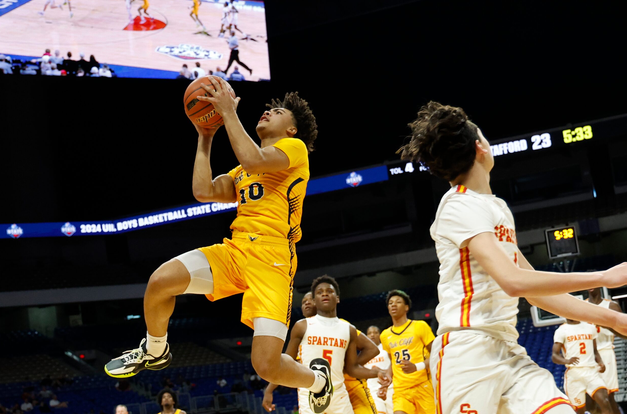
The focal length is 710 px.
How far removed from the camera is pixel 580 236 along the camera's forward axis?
2628 centimetres

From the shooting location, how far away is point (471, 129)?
3387mm

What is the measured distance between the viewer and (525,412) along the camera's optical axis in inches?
119

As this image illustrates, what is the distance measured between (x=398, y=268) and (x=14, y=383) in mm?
15372

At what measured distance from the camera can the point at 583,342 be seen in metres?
10.6

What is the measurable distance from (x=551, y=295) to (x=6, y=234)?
25426 mm

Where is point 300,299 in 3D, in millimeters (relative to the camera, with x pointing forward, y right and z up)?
(30979, -584, -4037)

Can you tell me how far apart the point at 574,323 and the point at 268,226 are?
23.9ft

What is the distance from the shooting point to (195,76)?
22.8 m

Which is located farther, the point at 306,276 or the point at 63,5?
the point at 306,276

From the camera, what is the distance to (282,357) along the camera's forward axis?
16.6ft

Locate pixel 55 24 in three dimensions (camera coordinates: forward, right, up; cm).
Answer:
(2178, -802, 566)

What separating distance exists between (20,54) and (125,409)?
48.1ft

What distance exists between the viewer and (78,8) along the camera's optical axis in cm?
2222

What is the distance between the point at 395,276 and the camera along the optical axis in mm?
31704

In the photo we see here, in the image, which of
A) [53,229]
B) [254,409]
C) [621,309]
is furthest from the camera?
[53,229]

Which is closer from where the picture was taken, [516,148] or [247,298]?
[247,298]

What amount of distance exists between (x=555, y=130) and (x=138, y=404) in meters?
15.7

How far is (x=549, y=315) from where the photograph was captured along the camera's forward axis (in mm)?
13962

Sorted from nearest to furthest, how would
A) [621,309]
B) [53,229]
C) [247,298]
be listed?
[247,298] → [621,309] → [53,229]

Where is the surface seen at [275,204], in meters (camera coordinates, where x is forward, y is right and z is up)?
(5.11, -0.28, 0.02)

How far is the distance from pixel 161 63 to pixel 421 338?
52.0 feet
